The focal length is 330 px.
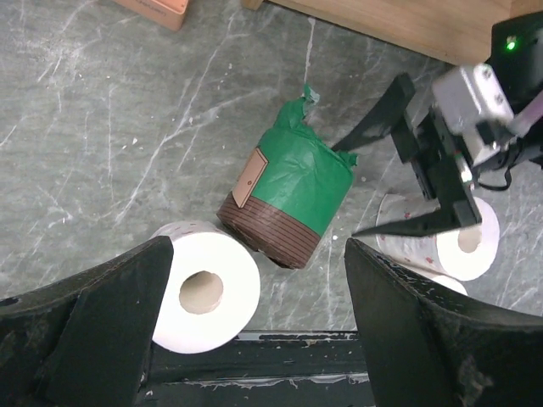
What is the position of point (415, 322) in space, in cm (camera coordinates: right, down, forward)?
(3.3, 2.7, 7.5)

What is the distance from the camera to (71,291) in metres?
0.086

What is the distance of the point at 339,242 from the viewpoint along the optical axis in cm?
47.1

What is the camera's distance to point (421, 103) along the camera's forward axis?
1.680ft

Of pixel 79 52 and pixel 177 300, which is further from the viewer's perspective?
pixel 79 52

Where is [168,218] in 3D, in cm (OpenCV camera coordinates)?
(-11.8, 1.5, 38.5)

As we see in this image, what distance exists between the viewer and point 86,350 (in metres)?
0.085

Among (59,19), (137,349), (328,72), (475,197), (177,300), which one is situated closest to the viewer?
(137,349)

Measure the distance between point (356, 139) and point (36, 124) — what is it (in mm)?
327

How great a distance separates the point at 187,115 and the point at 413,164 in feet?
0.847

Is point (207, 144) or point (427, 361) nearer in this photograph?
point (427, 361)

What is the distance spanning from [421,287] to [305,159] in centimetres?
25.4

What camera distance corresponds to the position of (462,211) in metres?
0.263

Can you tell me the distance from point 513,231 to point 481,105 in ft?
1.690

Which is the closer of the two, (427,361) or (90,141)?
(427,361)

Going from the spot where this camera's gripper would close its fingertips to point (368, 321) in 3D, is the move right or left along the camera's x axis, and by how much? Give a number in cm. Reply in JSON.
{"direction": "right", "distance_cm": 3.2}

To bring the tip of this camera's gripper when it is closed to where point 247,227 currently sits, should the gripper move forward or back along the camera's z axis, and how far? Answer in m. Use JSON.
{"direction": "forward", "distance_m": 0.171}

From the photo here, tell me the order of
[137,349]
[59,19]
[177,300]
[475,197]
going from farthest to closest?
[475,197]
[59,19]
[177,300]
[137,349]

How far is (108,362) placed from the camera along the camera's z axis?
96mm

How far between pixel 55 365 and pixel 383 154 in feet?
1.585

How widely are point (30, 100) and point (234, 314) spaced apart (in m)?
0.293

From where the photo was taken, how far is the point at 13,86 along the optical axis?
0.324 m

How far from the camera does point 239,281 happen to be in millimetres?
300

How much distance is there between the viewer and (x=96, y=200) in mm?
356

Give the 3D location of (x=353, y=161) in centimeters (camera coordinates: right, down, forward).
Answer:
(9.3, -5.0, 37.3)

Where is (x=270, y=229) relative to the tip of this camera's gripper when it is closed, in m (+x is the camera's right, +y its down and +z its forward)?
(-0.002, 0.004, 0.171)

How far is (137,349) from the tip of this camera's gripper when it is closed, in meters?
0.067
